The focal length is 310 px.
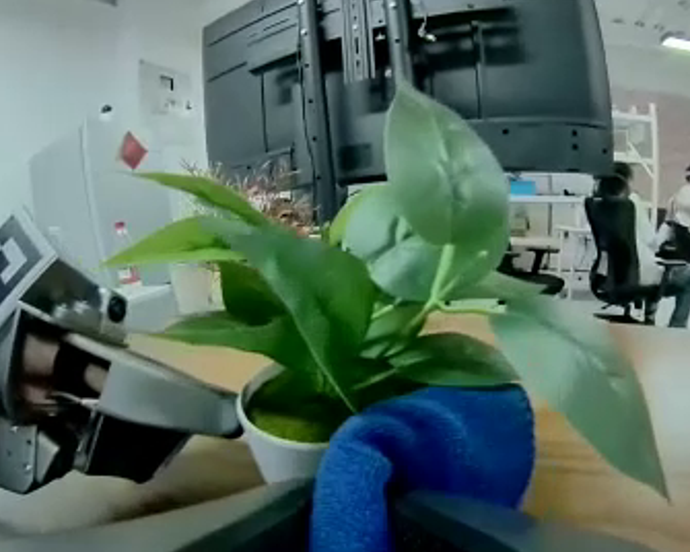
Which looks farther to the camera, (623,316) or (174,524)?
(623,316)

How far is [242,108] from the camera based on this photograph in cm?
94.8

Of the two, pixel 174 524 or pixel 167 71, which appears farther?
pixel 167 71

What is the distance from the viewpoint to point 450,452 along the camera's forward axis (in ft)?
0.295

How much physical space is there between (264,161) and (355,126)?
0.319 m

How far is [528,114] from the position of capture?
60.6 cm

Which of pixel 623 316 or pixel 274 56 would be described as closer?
pixel 274 56

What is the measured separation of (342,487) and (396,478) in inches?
0.74

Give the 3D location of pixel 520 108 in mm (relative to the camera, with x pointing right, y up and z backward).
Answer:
(377, 384, -612)

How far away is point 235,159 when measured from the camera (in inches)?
39.25

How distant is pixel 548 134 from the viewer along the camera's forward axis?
1.929 feet

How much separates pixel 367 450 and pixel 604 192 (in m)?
2.373

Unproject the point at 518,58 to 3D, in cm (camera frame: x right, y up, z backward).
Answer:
(37.7, 50.6, -59.8)

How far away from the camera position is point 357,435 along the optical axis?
3.53 inches

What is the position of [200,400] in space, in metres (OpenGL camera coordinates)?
(-0.077, -0.063, -0.147)

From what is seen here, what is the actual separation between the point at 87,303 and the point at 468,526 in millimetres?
231

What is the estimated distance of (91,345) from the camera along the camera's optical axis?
0.134 metres

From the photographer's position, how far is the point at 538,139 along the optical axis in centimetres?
59.7

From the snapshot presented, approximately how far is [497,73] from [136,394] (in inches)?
33.18

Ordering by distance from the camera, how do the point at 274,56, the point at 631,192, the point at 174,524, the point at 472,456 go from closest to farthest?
the point at 174,524, the point at 472,456, the point at 274,56, the point at 631,192

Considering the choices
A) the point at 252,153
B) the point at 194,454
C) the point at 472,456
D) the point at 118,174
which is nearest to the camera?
the point at 472,456

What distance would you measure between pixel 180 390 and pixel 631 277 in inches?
93.28

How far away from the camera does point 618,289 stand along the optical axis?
164.0cm
